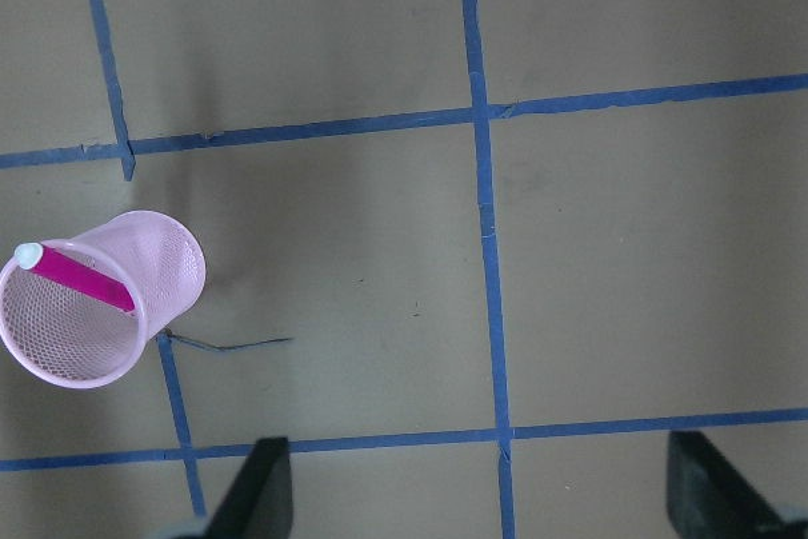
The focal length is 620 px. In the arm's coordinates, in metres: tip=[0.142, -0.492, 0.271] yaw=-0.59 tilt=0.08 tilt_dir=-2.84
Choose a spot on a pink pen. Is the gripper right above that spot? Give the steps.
Pink pen: pixel (36, 258)
Where the gripper would land: (466, 239)
Error right in the picture ≈ -0.227 m
Error up in the picture ≈ 0.015 m, after correcting for the viewing angle (in raw pixels, the point is below the landing spot)
Picture right, in the arm's axes = (cos(yaw), sin(yaw)) = (cos(-0.59), sin(-0.59)) = (0.831, -0.556)
Picture up, in the arm's axes = (-sin(yaw), cos(yaw)) = (0.556, 0.831)
Move = error right × picture right + error up × picture up = -0.227 × (0.831, -0.556) + 0.015 × (0.556, 0.831) = (-0.180, 0.139) m
New position = tip + move = (0.142, -0.492) + (-0.180, 0.139) = (-0.038, -0.353) m
Distance to move = √((-0.180)² + 0.139²) = 0.227 m
Lined up (within 0.02 m)? 0.227 ≥ 0.02, so no
